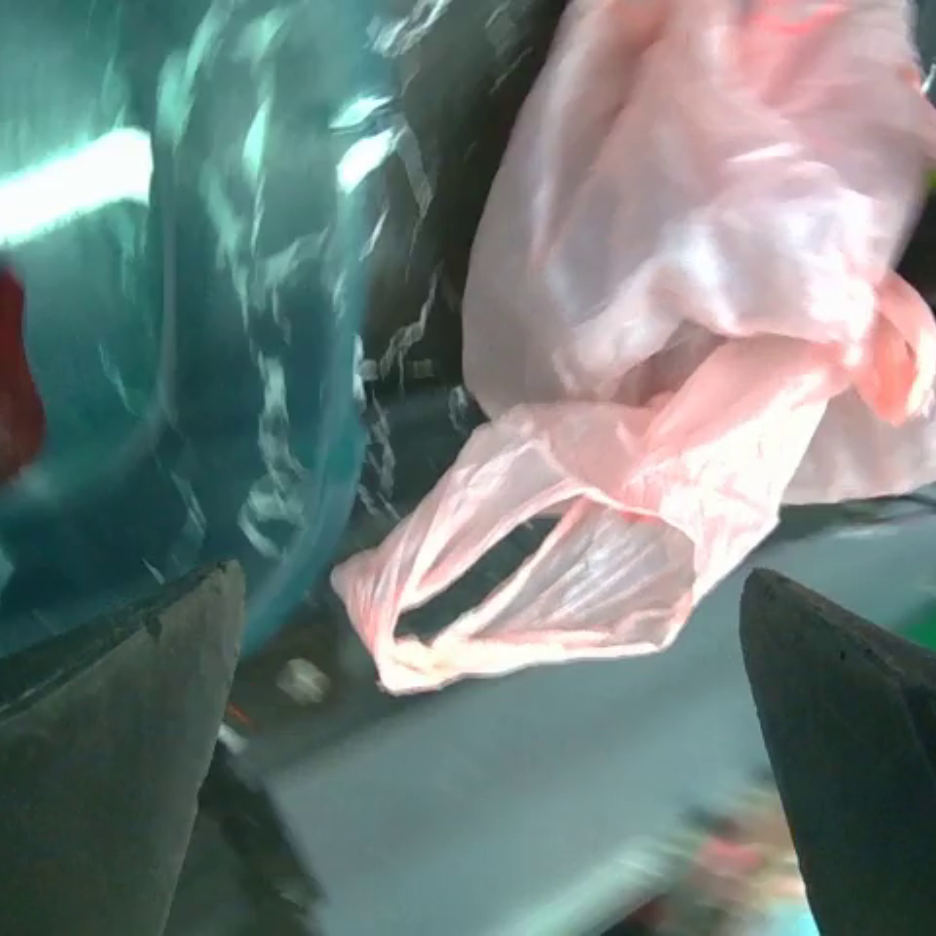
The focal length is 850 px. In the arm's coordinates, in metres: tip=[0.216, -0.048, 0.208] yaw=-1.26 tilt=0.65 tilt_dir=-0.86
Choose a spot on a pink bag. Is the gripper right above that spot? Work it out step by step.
Pink bag: pixel (712, 385)
Where the gripper would land: (154, 238)
Gap right in the picture ≈ 0.164 m
Gap up in the picture ≈ -0.059 m
Picture right, in the arm's axes = (cos(yaw), sin(yaw)) = (cos(-1.26), sin(-1.26)) = (0.306, -0.952)
Picture up, in the arm's axes = (-sin(yaw), cos(yaw)) = (0.952, 0.306)
Move = gap right * picture right + gap up * picture up = 0.164 * (0.306, -0.952) + (-0.059) * (0.952, 0.306) = (-0.006, -0.174) m
Goal = tip + move = (0.216, -0.048) + (-0.006, -0.174) = (0.210, -0.222) m
Length of the move = sqrt((-0.006)^2 + (-0.174)^2) = 0.174 m
Lined up (within 0.02 m)? 0.174 >= 0.02, so no
